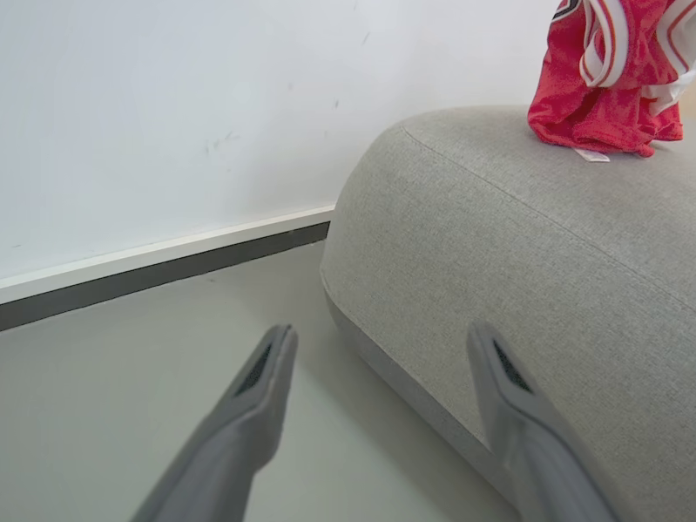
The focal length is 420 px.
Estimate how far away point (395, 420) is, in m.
0.547
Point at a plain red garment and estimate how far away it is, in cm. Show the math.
Location: (625, 34)
Edge pixels: (548, 34), (691, 75)
Size in the image = √((691 − 548)² + (75 − 34)²) = 149 px
True size ≈ 12.8 cm
Depth = focal length × true size / size in the image = 420 × 12.8 / 149 = 36.1 cm
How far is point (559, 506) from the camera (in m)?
0.065
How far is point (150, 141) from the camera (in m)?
0.478
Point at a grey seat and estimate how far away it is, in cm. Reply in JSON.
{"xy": [671, 276], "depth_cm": 31.3}
